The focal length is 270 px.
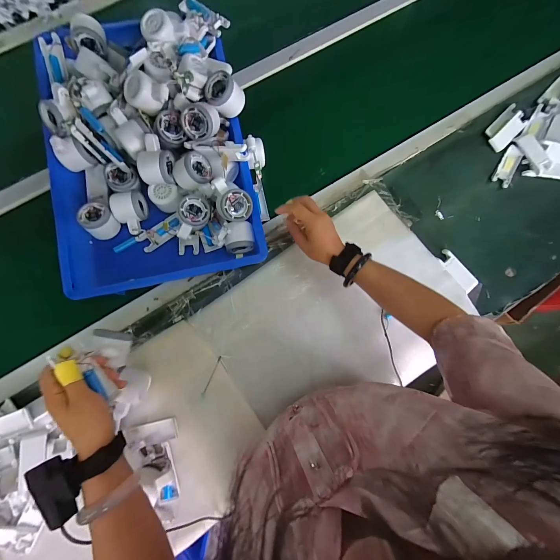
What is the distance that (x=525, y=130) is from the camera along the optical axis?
0.616 metres

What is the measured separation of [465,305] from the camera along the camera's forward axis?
56.6 cm

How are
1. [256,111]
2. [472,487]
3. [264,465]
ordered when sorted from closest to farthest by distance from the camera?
[472,487]
[264,465]
[256,111]

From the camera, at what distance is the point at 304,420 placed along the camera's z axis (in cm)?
34.3

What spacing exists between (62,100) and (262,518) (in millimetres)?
692

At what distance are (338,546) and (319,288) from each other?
0.402 metres

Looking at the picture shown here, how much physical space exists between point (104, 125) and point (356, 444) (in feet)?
2.097

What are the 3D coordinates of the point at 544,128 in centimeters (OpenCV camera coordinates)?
(61.0, -34.9, 61.2)

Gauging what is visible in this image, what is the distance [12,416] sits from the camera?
1.540 feet

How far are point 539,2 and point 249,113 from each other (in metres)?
0.776

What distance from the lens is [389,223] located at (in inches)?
22.56

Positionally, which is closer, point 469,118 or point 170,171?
point 170,171

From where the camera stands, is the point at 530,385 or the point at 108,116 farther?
the point at 108,116

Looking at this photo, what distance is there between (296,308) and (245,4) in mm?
751

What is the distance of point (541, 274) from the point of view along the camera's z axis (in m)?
0.622

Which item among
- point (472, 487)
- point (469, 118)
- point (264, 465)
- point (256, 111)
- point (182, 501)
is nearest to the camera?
point (472, 487)

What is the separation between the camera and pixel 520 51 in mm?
658

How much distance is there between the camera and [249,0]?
0.650m

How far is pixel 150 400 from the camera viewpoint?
512mm

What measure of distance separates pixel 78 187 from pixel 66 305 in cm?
28.5

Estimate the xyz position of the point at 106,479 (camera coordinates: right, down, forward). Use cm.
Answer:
(-21.2, 24.5, 32.5)

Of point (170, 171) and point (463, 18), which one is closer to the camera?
point (170, 171)

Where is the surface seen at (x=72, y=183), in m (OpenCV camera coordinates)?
(-0.402, -0.186, 0.513)
